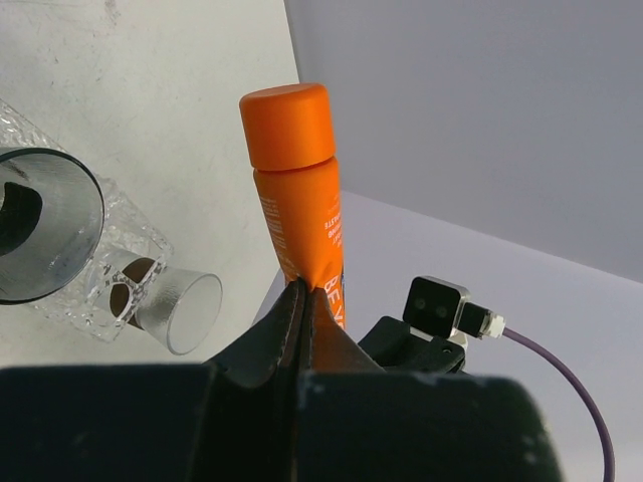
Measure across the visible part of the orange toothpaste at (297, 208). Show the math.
Real size ≈ 2.6 cm
Opposite edges: (264, 213), (340, 202)
Size in pixels = √((340 − 264)² + (213 − 202)²) = 77 px
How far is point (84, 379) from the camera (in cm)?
3.3
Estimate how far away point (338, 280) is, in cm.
15.1
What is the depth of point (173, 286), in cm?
35.3
